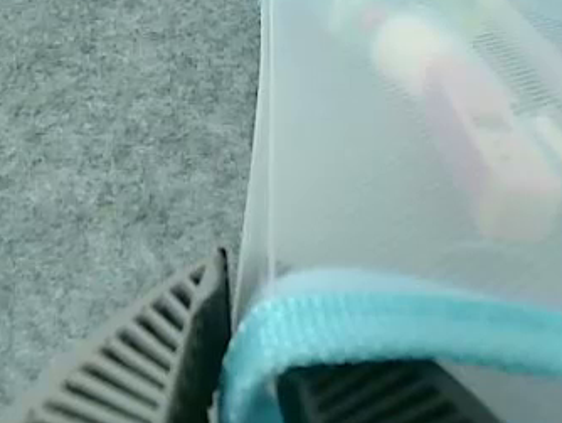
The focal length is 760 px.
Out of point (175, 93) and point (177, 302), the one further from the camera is point (175, 93).
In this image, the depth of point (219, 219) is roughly 0.216 m.
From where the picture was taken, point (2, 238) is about 0.216 m away.
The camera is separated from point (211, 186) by 0.221 m.
